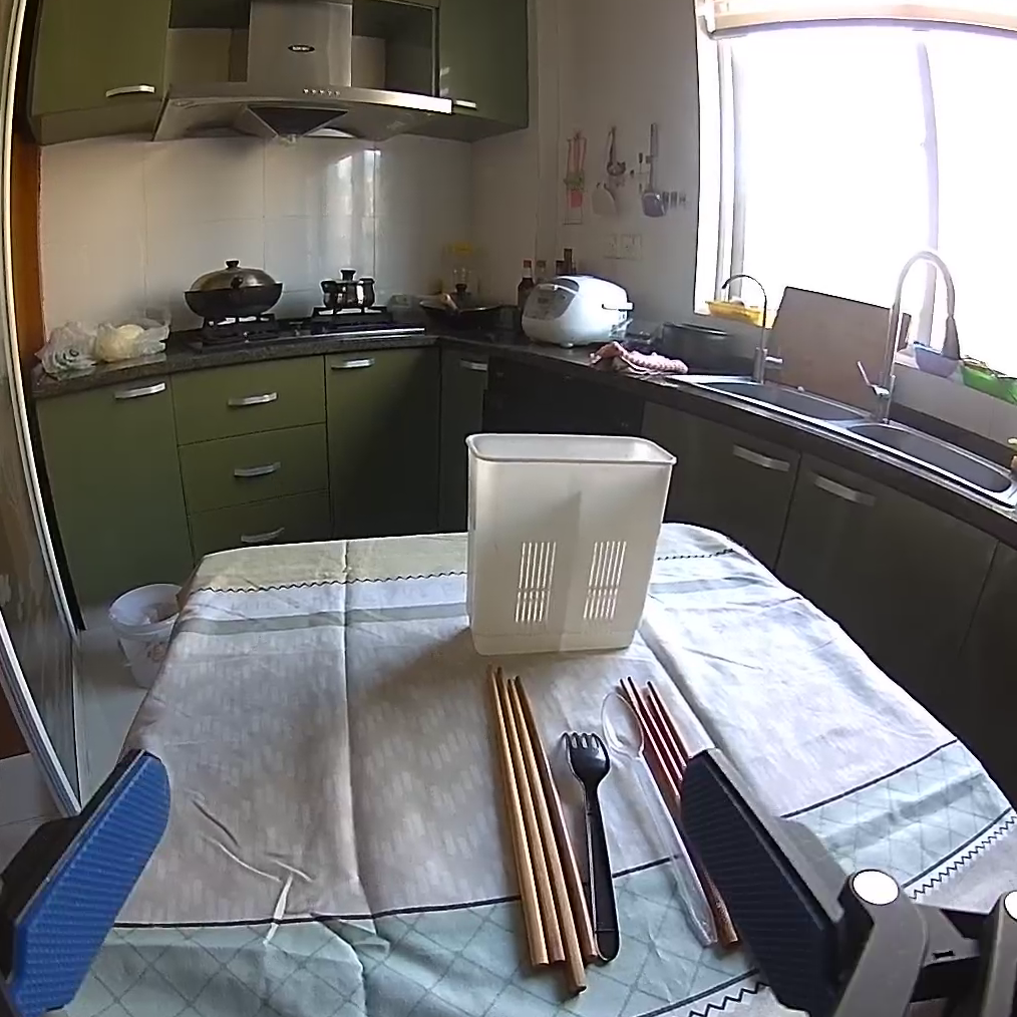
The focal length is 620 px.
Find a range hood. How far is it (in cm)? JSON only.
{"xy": [296, 89], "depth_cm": 139.7}
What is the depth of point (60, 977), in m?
0.07
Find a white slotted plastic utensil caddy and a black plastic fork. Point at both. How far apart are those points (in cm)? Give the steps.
White slotted plastic utensil caddy: pixel (564, 520), depth ≈ 41.3 cm
Black plastic fork: pixel (586, 750), depth ≈ 36.0 cm
Gap in the image plane ≈ 14.6 cm
Depth gap = 41.3 − 36.0 = 5.3 cm
Total distance = √(gap in the image plane² + depth gap²) = √(14.6² + 5.3²) = 15.5 cm
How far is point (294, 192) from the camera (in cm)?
192.9
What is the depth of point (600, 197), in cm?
176.4
